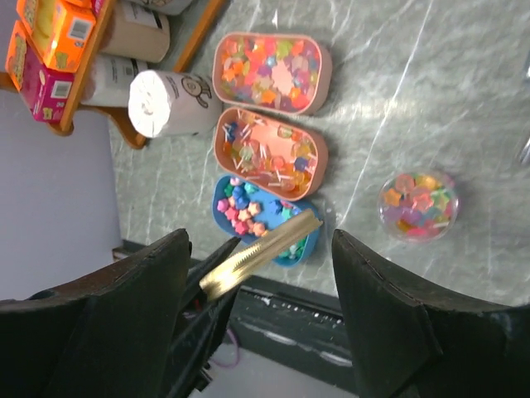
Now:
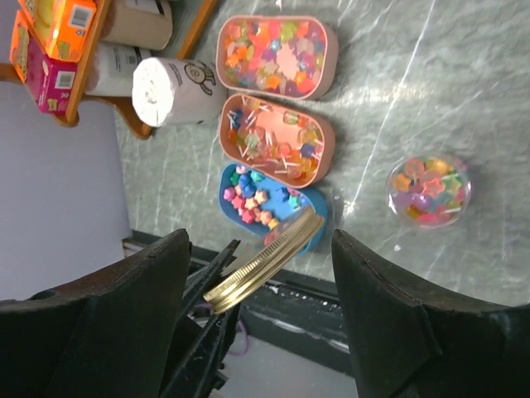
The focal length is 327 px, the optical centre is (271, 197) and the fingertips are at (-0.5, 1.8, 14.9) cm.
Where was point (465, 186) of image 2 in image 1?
[453, 201]
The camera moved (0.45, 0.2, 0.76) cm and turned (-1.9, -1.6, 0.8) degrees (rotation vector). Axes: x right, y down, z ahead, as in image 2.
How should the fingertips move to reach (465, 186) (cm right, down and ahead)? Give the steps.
Same point in image 1: (453, 201)
Lens distortion: small
With the camera's turn undone = (453, 201) rotated by (1.9, 1.6, -0.8) degrees = (465, 187)
Shift in y = 187 - 186 = 1 px, too small to triangulate
Depth: about 32.6 cm
Right of the camera: about 19.6 cm
Down from the camera: about -1.1 cm
Offset = (right, down, depth) - fingertips = (19.6, -1.1, 32.6) - (-0.5, 1.8, 14.9) = (20.1, -2.9, 17.7) cm
Between the fingers? no
